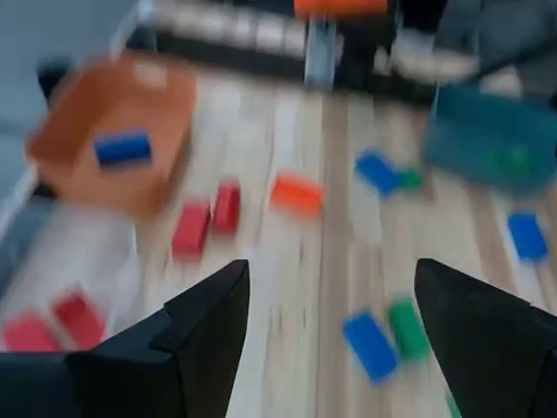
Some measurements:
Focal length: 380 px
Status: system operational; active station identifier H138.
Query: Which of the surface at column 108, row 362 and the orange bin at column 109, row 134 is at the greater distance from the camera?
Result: the orange bin at column 109, row 134
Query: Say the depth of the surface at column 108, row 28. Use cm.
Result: 209.1cm
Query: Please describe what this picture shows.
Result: The picture shows a blurred view past two dark gripper fingers of a wooden surface with scattered red, orange, blue and green blocks and several containers around them.
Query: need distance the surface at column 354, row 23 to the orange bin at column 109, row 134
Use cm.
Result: 38.8cm
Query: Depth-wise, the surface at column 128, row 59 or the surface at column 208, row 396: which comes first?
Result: the surface at column 208, row 396
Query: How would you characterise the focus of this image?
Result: Blurry and out of focus
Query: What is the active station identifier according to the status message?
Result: The active station identifier is H138.
